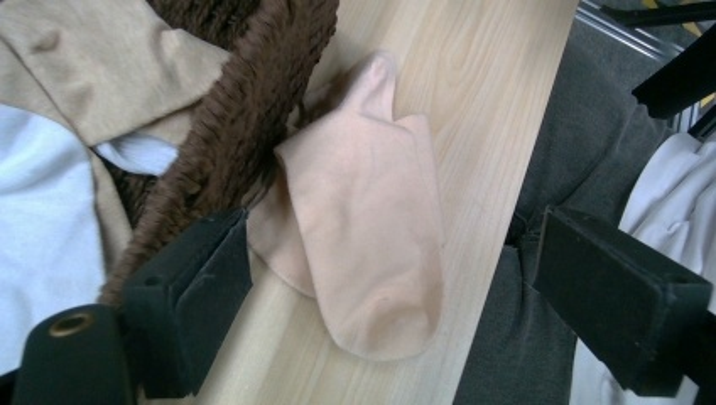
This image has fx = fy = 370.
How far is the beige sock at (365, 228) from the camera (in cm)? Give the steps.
True span: about 10.7 cm
Edges: (299, 287), (435, 168)
Span in the image = sqrt((435 - 299)^2 + (287 - 168)^2) = 181 px
Distance = focal length * true span / span in the image = 370 * 10.7 / 181 = 21.9 cm
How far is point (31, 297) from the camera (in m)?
0.157
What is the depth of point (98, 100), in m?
0.178
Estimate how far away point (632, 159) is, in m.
0.335
